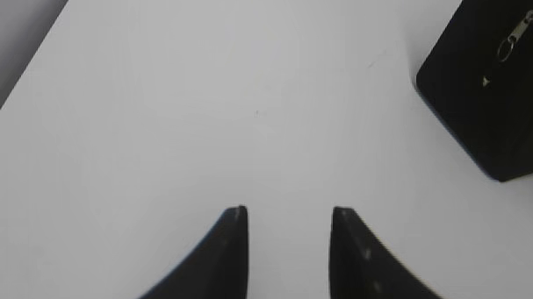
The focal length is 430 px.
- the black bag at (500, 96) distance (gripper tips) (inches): 12.8
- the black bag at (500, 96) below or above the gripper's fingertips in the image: above
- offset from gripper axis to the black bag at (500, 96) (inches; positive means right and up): 7.3, -1.4
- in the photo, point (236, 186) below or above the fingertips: above
